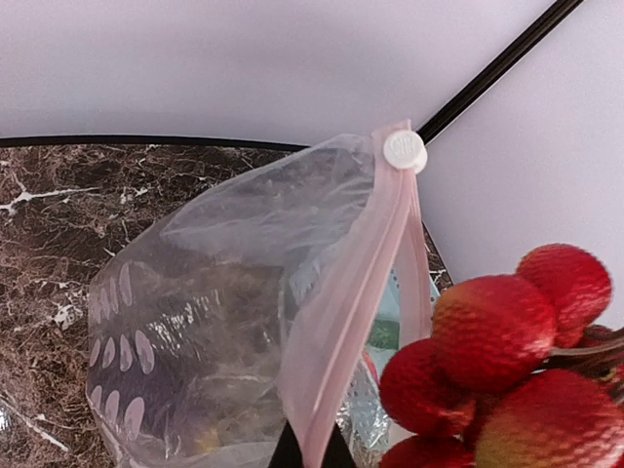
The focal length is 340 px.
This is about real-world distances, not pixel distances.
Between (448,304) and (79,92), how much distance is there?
1.580ft

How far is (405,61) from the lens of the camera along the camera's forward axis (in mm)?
539

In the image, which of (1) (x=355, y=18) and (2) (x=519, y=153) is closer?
(1) (x=355, y=18)

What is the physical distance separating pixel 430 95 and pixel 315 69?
30.6 cm

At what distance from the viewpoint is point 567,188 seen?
53.0 cm

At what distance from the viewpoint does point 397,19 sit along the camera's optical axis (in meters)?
0.440

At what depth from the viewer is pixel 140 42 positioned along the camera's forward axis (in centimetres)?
33.4

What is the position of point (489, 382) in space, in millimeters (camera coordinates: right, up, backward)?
(39, -31, -57)

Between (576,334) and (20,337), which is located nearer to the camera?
(576,334)

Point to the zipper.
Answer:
[341,323]

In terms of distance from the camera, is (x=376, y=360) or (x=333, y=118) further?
(x=333, y=118)

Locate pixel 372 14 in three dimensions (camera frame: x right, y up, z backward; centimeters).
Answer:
(10.5, 33.4, -42.2)

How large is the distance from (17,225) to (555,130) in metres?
0.921

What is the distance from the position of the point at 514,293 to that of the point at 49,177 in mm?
476

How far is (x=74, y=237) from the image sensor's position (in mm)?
332

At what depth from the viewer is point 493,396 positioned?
59 mm

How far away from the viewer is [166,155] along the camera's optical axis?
1.504ft

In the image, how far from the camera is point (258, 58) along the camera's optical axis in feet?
1.432
